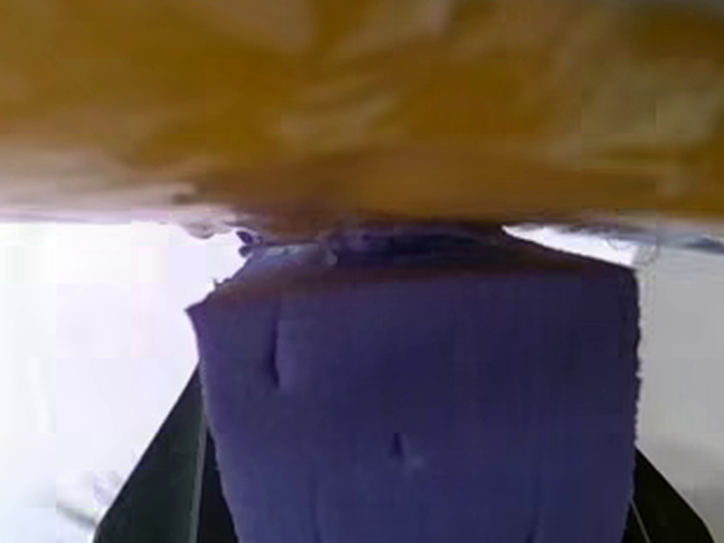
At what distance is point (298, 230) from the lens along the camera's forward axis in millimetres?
69

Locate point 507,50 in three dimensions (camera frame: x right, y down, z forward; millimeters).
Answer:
(8, -12, 52)

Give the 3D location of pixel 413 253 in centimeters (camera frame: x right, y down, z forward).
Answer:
(0.3, -0.1, 6.2)

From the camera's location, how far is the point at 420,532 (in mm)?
59

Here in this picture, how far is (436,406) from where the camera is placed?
0.06 m

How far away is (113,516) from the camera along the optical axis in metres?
0.07

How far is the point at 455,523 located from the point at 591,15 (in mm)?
32

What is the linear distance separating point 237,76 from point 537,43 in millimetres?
17

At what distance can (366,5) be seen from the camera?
4.9 centimetres

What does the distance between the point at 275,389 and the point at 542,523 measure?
0.02 metres

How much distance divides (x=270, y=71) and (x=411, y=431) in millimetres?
25

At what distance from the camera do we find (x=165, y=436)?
7.6 centimetres

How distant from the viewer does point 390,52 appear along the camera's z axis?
5.1cm

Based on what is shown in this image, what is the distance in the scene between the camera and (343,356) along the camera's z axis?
0.06 metres

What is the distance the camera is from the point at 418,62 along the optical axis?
51 mm

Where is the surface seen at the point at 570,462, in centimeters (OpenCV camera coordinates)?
(1.3, 1.2, 6.0)
